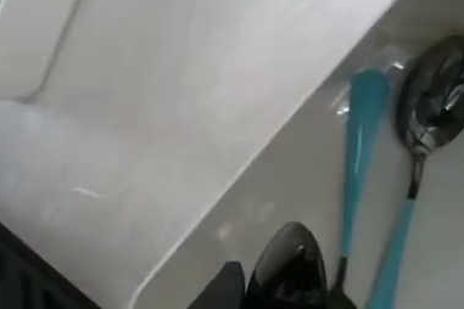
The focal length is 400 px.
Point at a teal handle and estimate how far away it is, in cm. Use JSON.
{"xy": [370, 86], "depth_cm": 20.2}
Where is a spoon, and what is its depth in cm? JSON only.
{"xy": [443, 83], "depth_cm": 18.7}
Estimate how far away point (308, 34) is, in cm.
20.5
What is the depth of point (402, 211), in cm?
21.6
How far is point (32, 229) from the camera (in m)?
0.266
